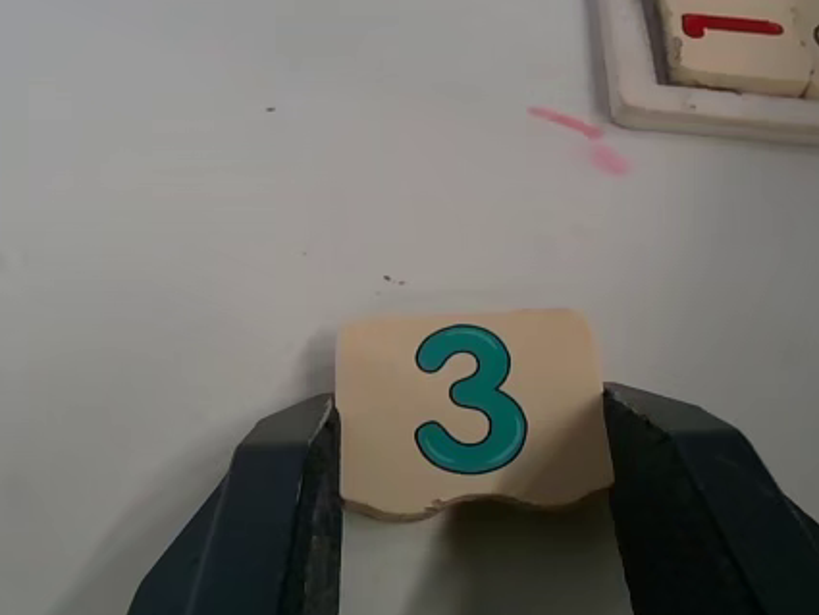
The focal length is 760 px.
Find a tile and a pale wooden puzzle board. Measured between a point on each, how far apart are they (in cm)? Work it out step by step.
Tile: at (731, 35), depth ≈ 15.4 cm
Pale wooden puzzle board: at (640, 103), depth ≈ 14.4 cm
Gap in the image plane ≈ 2.8 cm
Depth gap = 15.4 - 14.4 = 1.0 cm
Straight-line distance = sqrt(gap in the image plane^2 + depth gap^2) = sqrt(2.8^2 + 1.0^2) = 3.0 cm
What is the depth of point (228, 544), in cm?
6.6
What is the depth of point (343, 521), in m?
0.096
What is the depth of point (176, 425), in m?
0.103
